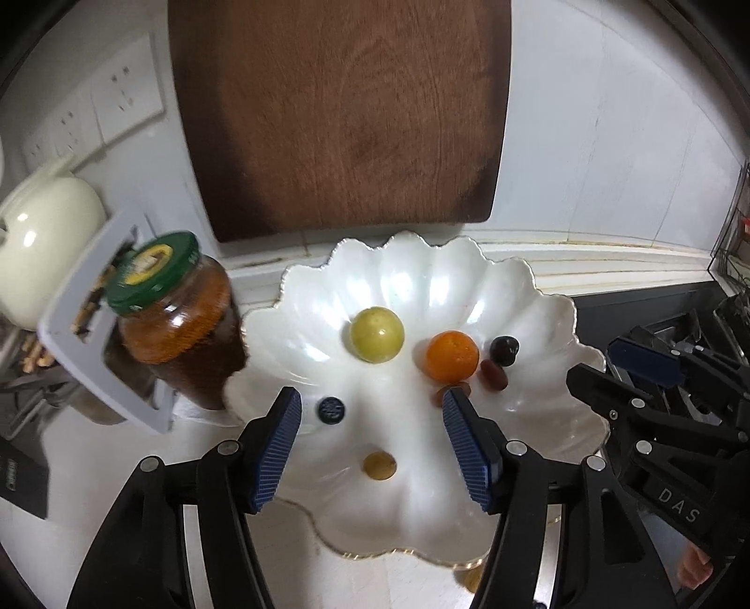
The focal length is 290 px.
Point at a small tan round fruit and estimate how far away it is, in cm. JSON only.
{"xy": [378, 466], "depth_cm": 17.9}
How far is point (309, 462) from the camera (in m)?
0.180
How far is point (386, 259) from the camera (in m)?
0.289
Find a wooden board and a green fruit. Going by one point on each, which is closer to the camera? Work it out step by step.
Wooden board: pixel (321, 113), depth ≈ 17.4 cm
Green fruit: pixel (376, 330), depth ≈ 23.3 cm
Depths: 17.4 < 23.3
Answer: wooden board
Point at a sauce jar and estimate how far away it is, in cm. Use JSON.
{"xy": [170, 294], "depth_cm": 14.9}
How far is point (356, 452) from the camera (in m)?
0.201
